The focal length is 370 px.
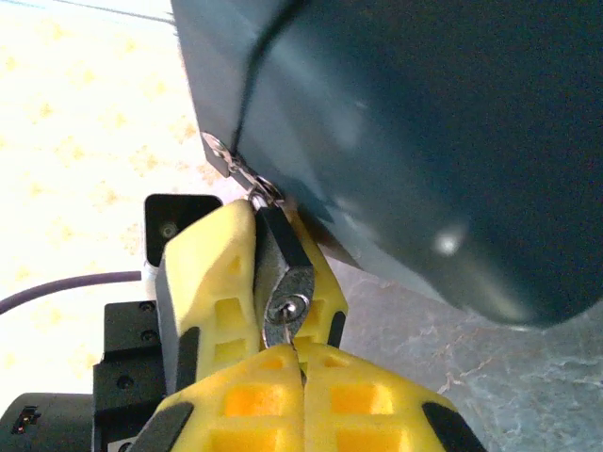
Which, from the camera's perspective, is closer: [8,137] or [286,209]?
[286,209]

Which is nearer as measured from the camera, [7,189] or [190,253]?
[190,253]

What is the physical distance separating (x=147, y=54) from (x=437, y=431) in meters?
0.788

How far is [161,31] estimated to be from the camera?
683 mm

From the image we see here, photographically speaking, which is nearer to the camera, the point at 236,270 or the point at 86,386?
the point at 236,270

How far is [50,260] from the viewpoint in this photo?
62.2cm

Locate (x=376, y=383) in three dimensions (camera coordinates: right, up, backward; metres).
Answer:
(0.014, -0.031, -0.070)

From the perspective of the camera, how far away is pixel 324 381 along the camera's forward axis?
71 millimetres

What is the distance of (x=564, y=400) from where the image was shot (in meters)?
0.137

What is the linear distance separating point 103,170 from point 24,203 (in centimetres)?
13.5

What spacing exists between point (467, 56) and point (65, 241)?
723 mm

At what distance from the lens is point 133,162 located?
666mm

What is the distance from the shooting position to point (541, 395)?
0.481 feet

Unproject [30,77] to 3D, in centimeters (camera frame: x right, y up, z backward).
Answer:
(-48.0, 25.4, -63.7)

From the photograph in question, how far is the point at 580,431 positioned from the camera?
5.12 inches

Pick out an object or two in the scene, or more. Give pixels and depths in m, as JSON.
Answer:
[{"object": "keyhole", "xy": [288, 306], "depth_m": 0.102}, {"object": "dark grey padlock", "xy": [283, 268], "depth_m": 0.093}, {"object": "key", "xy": [283, 331], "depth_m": 0.107}]

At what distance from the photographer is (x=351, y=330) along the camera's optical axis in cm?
35.1

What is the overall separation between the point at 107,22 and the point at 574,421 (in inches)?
32.71
